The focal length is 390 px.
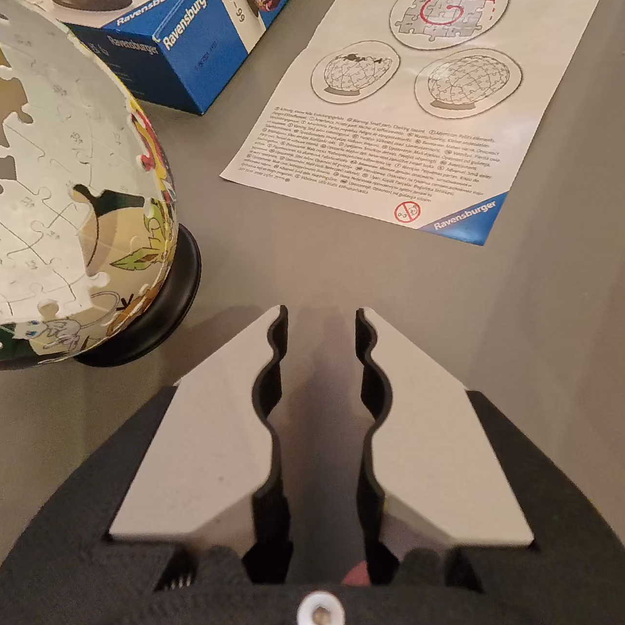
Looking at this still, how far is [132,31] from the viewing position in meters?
0.23

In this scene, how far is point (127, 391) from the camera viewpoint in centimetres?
18.9

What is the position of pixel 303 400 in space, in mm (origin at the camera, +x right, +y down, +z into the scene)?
(-4, 38, 161)

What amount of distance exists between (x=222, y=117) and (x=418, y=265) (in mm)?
166

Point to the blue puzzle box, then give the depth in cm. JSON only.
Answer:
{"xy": [177, 0], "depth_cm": 22.9}

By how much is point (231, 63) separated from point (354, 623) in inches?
11.72

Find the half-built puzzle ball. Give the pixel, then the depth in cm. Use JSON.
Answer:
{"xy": [24, 207], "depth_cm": 21.2}

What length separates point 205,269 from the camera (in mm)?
209

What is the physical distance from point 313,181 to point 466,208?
7.9cm

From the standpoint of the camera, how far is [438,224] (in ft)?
0.59

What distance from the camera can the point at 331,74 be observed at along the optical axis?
244mm

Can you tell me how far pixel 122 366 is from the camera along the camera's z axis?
19.7 cm

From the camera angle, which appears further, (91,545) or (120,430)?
(120,430)

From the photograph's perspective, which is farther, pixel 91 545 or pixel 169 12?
pixel 169 12

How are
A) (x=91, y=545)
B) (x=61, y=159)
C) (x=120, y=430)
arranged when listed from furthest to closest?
(x=61, y=159) > (x=120, y=430) > (x=91, y=545)

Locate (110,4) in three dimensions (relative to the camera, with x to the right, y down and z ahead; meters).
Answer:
(-0.119, -0.178, 0.252)

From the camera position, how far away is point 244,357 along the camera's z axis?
10.5cm

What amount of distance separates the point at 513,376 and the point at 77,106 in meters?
0.22

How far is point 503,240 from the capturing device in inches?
6.60
